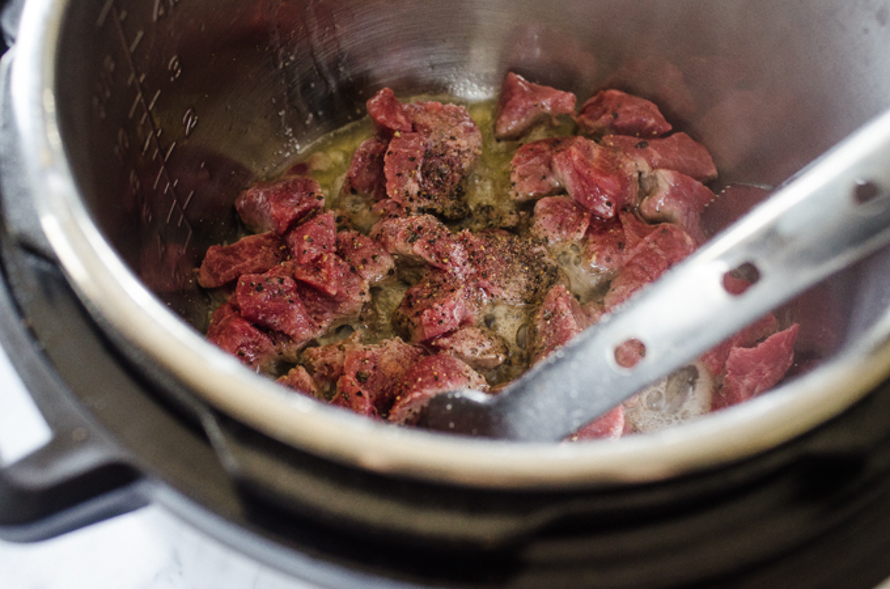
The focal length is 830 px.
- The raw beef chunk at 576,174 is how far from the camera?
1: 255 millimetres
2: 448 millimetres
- 1
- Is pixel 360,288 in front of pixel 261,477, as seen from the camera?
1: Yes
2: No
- 2
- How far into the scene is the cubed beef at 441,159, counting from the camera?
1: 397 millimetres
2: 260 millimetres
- 2
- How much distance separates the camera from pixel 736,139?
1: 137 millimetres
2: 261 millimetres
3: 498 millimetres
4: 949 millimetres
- 2
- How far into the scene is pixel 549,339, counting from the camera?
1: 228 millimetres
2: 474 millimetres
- 1
